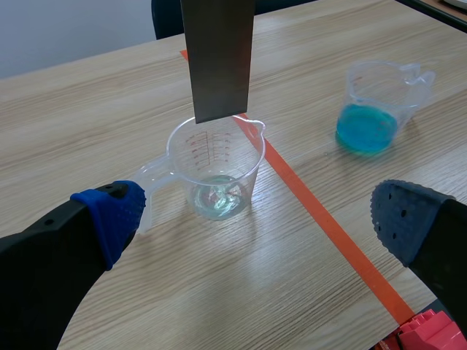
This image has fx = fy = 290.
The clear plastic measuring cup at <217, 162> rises 0.087 m from the table.
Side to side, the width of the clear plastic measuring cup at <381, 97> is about 0.078 m.
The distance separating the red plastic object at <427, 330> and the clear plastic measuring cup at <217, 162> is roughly 0.263 m.
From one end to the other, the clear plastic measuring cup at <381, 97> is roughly 0.115 m.
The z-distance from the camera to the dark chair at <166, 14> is 0.595 m.
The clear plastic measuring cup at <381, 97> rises 0.086 m from the table.
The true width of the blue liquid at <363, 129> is 0.071 m.
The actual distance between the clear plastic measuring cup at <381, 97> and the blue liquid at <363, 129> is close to 0.078 m.
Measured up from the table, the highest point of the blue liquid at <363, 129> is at 0.066 m.
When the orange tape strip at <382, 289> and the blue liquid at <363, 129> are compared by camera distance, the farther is the blue liquid.
